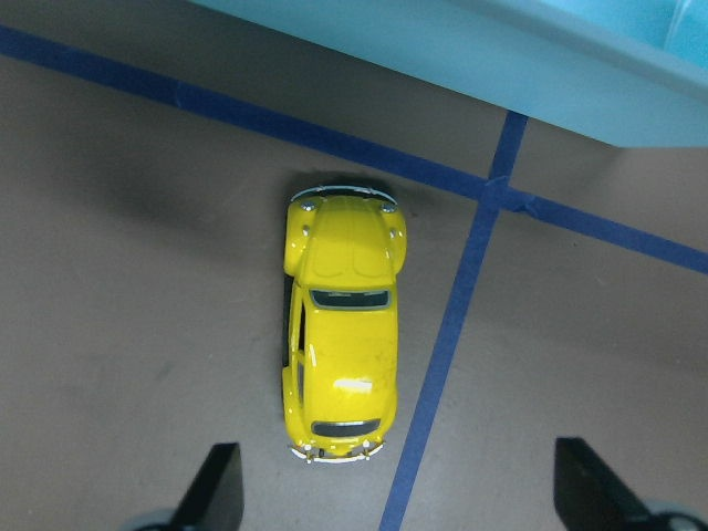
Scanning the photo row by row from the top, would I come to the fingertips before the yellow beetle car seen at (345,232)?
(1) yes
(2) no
2
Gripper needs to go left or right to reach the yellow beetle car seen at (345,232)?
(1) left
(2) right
1
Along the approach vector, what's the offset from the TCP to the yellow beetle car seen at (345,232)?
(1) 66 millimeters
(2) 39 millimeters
2
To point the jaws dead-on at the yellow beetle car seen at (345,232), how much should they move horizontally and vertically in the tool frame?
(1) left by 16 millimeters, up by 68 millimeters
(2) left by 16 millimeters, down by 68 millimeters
1
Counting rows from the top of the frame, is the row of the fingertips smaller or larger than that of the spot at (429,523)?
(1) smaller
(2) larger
1
